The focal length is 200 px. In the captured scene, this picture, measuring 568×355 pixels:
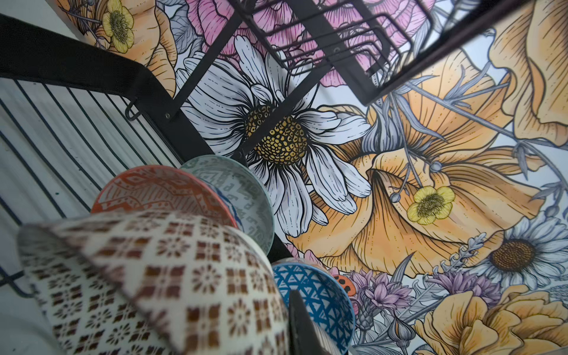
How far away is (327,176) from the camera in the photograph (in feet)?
1.032

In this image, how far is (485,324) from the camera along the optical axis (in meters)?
0.342

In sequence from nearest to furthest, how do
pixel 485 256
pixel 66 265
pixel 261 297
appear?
pixel 261 297
pixel 66 265
pixel 485 256

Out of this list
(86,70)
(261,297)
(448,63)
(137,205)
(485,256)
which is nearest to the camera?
(261,297)

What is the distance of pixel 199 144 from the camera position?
0.254 m

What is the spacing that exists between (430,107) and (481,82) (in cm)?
5.6

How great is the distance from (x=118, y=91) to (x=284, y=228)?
29.9 cm

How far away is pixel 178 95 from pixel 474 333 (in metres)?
0.594

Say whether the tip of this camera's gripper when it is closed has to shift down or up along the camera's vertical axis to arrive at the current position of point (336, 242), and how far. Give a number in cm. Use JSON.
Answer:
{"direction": "down", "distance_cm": 3.9}

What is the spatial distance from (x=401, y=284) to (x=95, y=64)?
0.512 meters

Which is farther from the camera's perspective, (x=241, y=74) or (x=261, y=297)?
(x=241, y=74)

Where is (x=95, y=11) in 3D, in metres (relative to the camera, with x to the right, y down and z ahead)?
(-0.280, -0.255, 0.307)

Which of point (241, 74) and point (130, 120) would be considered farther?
point (241, 74)

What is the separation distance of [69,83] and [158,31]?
157mm

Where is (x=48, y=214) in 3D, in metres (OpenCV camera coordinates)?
(-0.166, 0.017, 0.143)

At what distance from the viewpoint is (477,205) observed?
0.286 metres

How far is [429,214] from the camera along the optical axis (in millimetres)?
302

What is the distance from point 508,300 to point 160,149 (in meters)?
0.571

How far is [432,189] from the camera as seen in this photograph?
0.952 feet

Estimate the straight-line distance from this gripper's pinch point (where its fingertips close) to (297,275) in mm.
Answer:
162

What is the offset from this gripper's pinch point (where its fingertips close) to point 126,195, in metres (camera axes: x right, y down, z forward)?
(-0.110, -0.046, 0.051)

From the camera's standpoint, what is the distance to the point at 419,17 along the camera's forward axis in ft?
0.775

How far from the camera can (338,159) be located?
0.303 meters

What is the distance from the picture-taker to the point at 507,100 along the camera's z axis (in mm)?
244

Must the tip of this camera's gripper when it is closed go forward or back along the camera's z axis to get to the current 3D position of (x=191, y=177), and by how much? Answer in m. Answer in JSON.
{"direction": "forward", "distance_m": 0.030}

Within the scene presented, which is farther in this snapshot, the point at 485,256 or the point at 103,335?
the point at 485,256

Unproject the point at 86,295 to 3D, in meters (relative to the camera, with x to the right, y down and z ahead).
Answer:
(-0.092, 0.048, 0.095)
